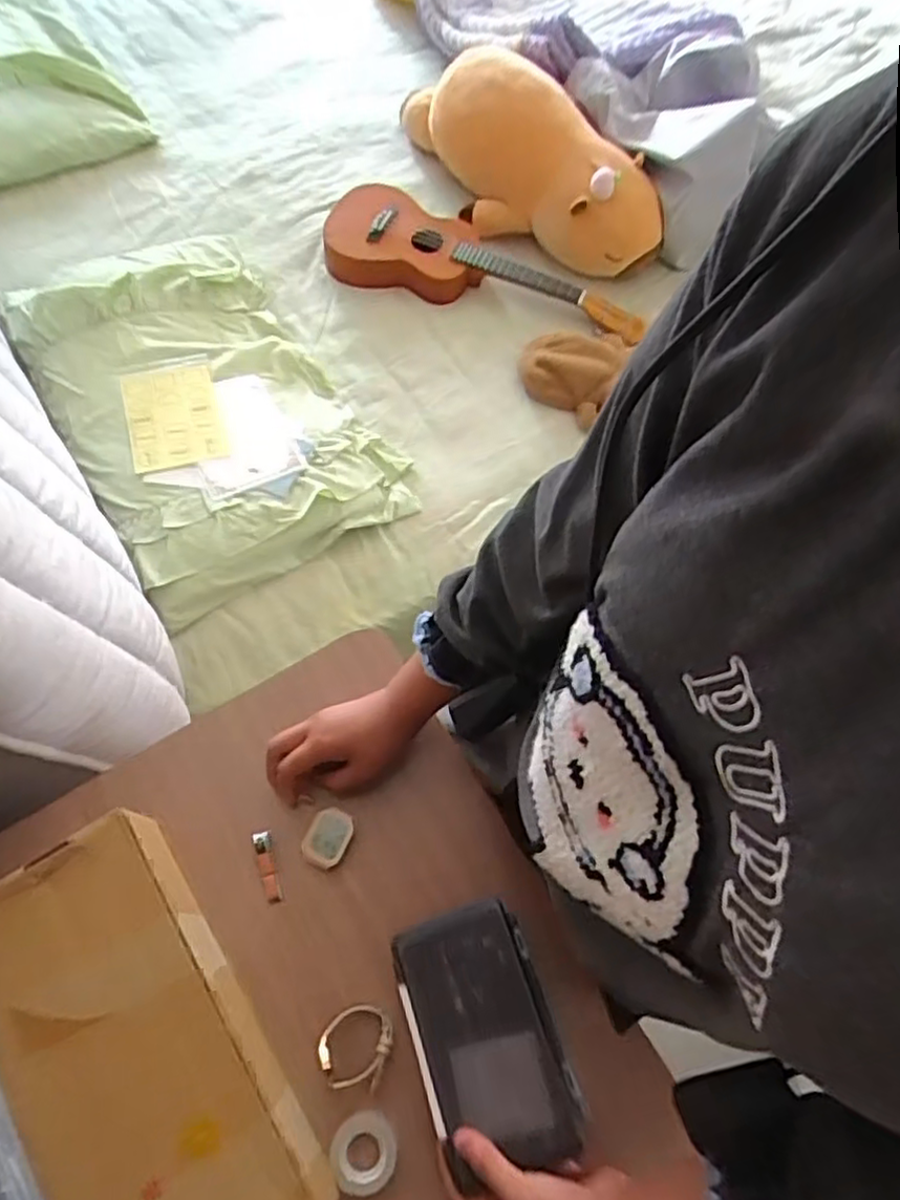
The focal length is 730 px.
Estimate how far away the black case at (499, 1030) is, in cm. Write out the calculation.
Endpoints: (458, 907), (545, 1172)
True size ≈ 20.5 cm
Apparent size = √((545 − 458)² + (1172 − 907)²) = 279 px
Depth = focal length × true size ÷ apparent size = 730 × 20.5 ÷ 279 = 53.6 cm
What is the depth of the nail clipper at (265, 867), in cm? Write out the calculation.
Endpoints: (259, 831), (273, 904)
True size ≈ 6.3 cm
Apparent size = √((273 − 259)² + (904 − 831)²) = 74 px
Depth = focal length × true size ÷ apparent size = 730 × 6.3 ÷ 74 = 62.1 cm
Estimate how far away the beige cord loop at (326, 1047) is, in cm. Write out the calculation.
Endpoints: (355, 1005), (355, 1086)
True size ≈ 6.3 cm
Apparent size = 1086 − 1005 = 81 px
Depth = focal length × true size ÷ apparent size = 730 × 6.3 ÷ 81 = 56.8 cm
